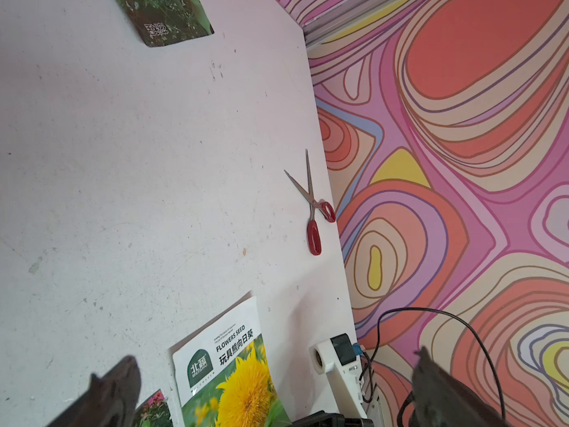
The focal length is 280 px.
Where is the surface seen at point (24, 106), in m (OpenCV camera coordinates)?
(-0.153, -0.059, 0.155)

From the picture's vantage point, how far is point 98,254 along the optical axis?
177 mm

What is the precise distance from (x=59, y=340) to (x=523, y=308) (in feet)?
2.18

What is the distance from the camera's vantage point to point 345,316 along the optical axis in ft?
1.78

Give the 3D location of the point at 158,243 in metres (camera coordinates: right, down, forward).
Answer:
(-0.102, 0.023, 0.217)

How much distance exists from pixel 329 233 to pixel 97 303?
1.370ft

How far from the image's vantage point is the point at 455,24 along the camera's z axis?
52.7 centimetres

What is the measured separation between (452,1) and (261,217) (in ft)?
1.75

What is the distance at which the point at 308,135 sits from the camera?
52.4cm

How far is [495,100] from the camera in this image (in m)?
0.51

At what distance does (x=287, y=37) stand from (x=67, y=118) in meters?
0.44

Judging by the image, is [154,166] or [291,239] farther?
[291,239]

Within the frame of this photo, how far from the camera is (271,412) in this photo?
30.5 cm

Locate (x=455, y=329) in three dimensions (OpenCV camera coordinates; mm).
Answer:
(337, 215, 561)

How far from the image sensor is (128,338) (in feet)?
0.61

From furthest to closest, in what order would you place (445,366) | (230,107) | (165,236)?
(445,366)
(230,107)
(165,236)

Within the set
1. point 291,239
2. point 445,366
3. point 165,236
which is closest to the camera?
point 165,236

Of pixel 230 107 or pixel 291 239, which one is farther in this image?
pixel 291 239

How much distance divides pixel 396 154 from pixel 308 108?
0.677ft

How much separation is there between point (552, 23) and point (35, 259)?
0.72 m

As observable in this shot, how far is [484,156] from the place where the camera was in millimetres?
518

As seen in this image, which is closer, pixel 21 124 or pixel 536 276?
pixel 21 124

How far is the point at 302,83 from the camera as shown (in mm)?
539
